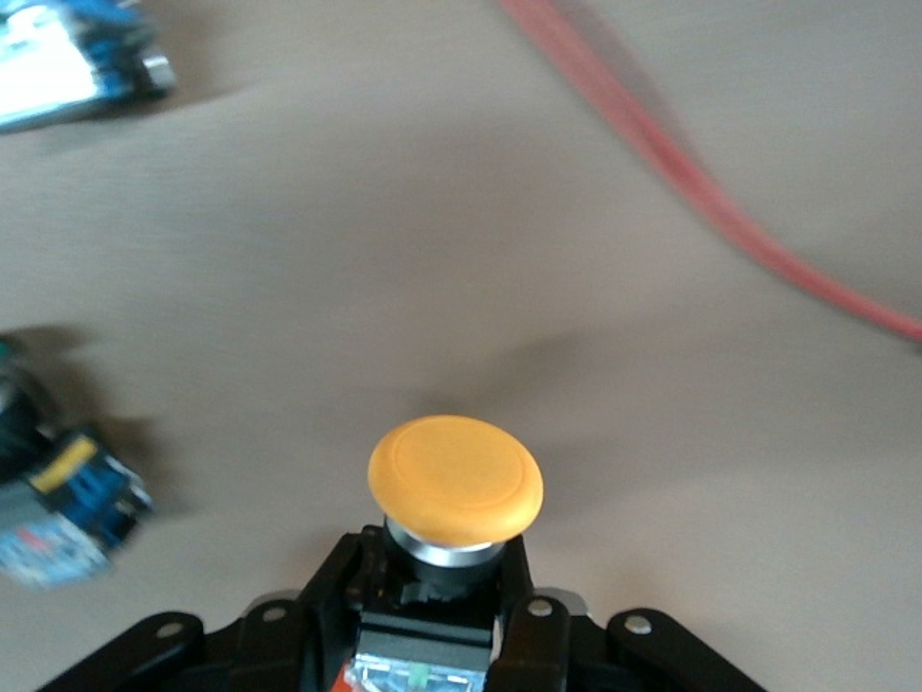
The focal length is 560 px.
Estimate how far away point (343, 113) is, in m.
0.138
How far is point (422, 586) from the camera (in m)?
0.130
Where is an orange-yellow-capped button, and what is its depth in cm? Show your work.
Position in the image: (450, 476)
Edge pixels: (369, 480), (540, 480)
Size in pixels = 540 - 369 = 171 px
Real size ~ 4.0 cm
Distance from the camera = focal length * real size / size in pixels = 560 * 4.0 / 171 = 13.1 cm
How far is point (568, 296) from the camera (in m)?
0.156
